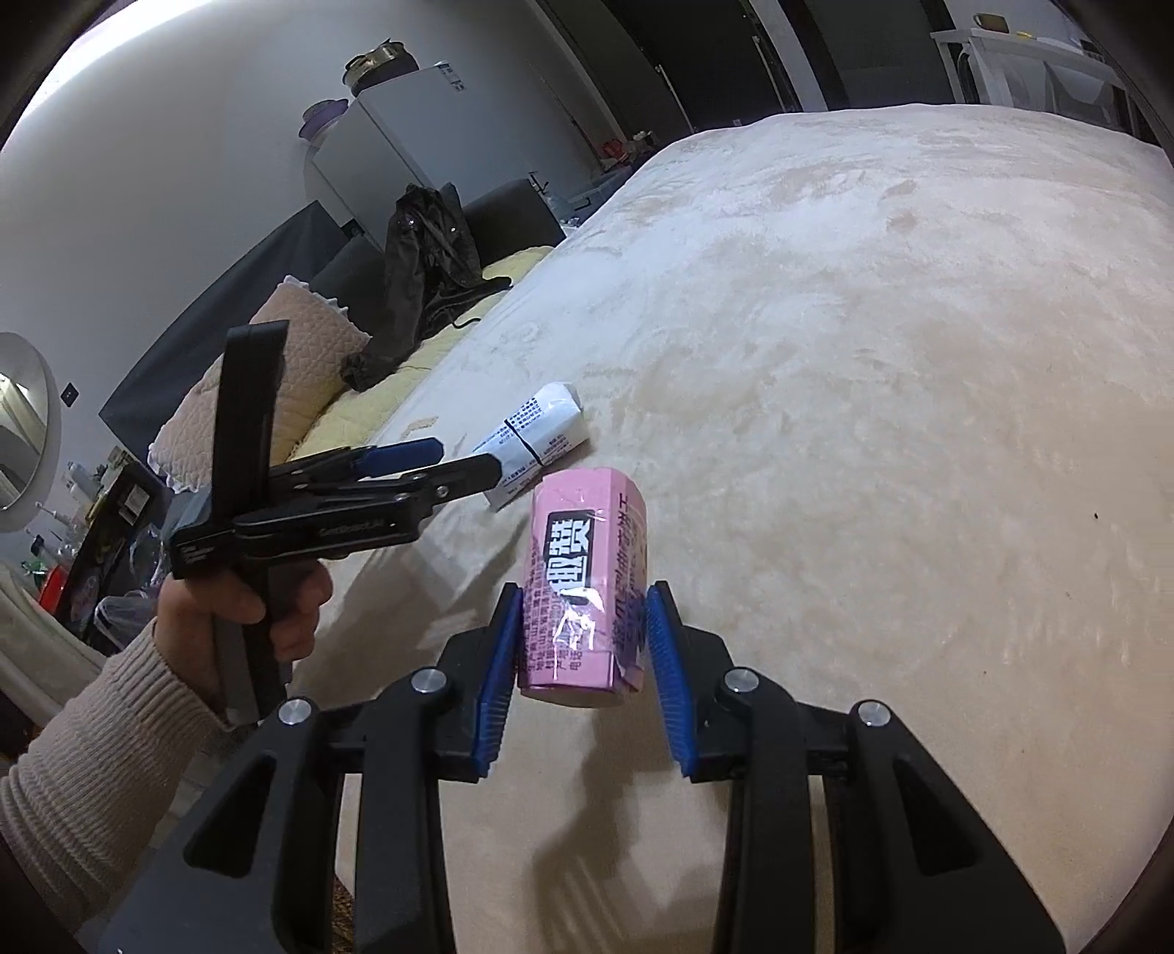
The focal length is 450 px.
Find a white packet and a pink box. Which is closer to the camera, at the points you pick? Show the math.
White packet: pixel (548, 425), depth: about 25.3 cm
Pink box: pixel (588, 531), depth: about 11.8 cm
Compare the depths: 11.8 < 25.3
Answer: pink box
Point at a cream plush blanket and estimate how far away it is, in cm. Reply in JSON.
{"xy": [874, 356], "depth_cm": 20.0}
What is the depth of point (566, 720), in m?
0.17
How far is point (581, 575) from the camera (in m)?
0.11
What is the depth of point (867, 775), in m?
0.05
